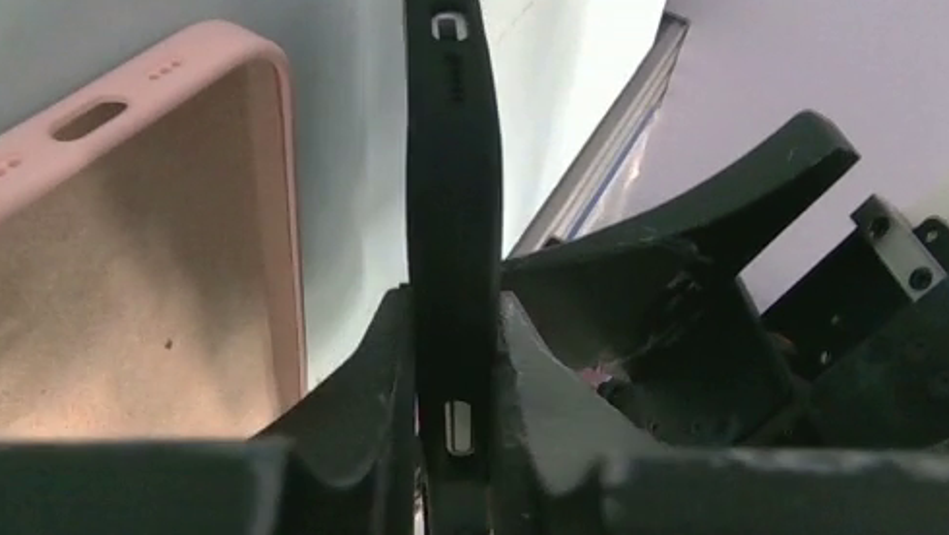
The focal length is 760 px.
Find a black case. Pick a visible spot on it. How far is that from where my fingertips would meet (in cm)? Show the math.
Where the fingertips would meet: pixel (456, 307), depth ≈ 14.9 cm
Black case: pixel (448, 134), depth ≈ 11.0 cm
Ahead = object depth − fingertip depth = 11.0 − 14.9 = -3.9 cm
Right of the fingertips ≈ -0.1 cm
Down from the fingertips ≈ -3.0 cm
Distance = √(ahead² + right² + down²) = √((-3.9)² + (-0.1)² + (-3.0)²) = 4.9 cm
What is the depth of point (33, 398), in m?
0.123
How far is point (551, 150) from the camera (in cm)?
38.5
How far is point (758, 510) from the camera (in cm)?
3.3
